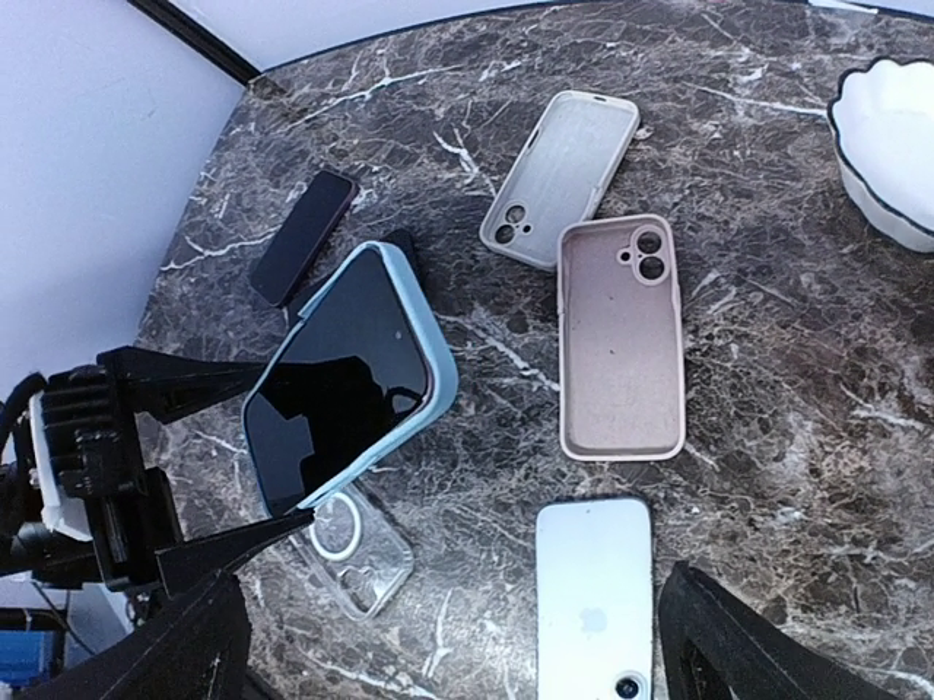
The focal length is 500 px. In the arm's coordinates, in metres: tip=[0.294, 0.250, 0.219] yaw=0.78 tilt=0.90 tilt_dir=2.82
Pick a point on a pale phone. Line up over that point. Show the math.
Pale phone: at (591, 543)
Where the gripper would land: (629, 540)
Gap right in the picture: about -0.023 m
Gap up in the picture: about 0.000 m
Picture right, in the arm's axes = (cos(yaw), sin(yaw)) = (cos(0.78), sin(0.78)) = (0.711, 0.703)
Picture up, in the arm's axes = (-sin(yaw), cos(yaw)) = (-0.703, 0.711)
Move = gap right * picture right + gap up * picture up = -0.023 * (0.711, 0.703) + 0.000 * (-0.703, 0.711) = (-0.016, -0.016) m
New position = tip + move = (0.294, 0.250) + (-0.016, -0.016) = (0.278, 0.234) m
Length of the move = sqrt((-0.016)^2 + (-0.016)^2) = 0.023 m
Lined up before moving (within 0.02 m)? 0.023 >= 0.02, so no
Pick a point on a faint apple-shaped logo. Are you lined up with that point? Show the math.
Faint apple-shaped logo: at (591, 616)
Where the gripper would land: (629, 540)
Gap right in the picture: about -0.023 m
Gap up in the picture: about -0.045 m
Picture right, in the arm's axes = (cos(yaw), sin(yaw)) = (cos(0.78), sin(0.78)) = (0.711, 0.703)
Picture up, in the arm's axes = (-sin(yaw), cos(yaw)) = (-0.703, 0.711)
Move = gap right * picture right + gap up * picture up = -0.023 * (0.711, 0.703) + (-0.045) * (-0.703, 0.711) = (0.015, -0.048) m
New position = tip + move = (0.294, 0.250) + (0.015, -0.048) = (0.309, 0.202) m
Length of the move = sqrt(0.015^2 + (-0.048)^2) = 0.050 m
Lined up (within 0.02 m)? 0.050 >= 0.02, so no
